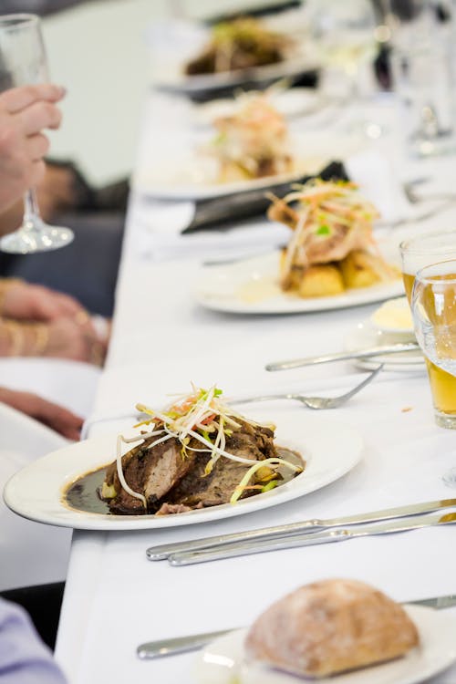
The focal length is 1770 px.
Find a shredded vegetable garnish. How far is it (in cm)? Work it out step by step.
Pixel: (203, 432)
Opposite edges: (138, 423), (300, 469)
Apparent size = √((300 - 138)² + (469 - 423)²) = 168 px
Physical size ≈ 13.2 cm
Distance from the camera = focal length · physical size / apparent size = 1770 · 13.2 / 168 = 139.1 cm
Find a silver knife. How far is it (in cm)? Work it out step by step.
Pixel: (343, 357)
Opposite edges: (266, 367), (418, 344)
Apparent size = √((418 - 266)² + (367 - 344)²) = 154 px
Physical size ≈ 13.8 cm
Distance from the camera = focal length · physical size / apparent size = 1770 · 13.8 / 154 = 158.6 cm
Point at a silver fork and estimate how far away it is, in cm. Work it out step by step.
Pixel: (315, 400)
Opposite edges: (231, 402), (380, 369)
Apparent size = √((380 - 231)² + (402 - 369)²) = 153 px
Physical size ≈ 13.2 cm
Distance from the camera = focal length · physical size / apparent size = 1770 · 13.2 / 153 = 152.7 cm
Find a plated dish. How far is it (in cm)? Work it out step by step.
Pixel: (241, 155)
Opposite edges: (133, 179), (356, 135)
Apparent size = √((356 - 133)² + (179 - 135)²) = 227 px
Physical size ≈ 31.0 cm
Distance from the camera = focal length · physical size / apparent size = 1770 · 31.0 / 227 = 241.7 cm
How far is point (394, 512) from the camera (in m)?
1.322
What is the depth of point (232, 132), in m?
2.415
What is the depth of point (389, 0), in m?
2.956
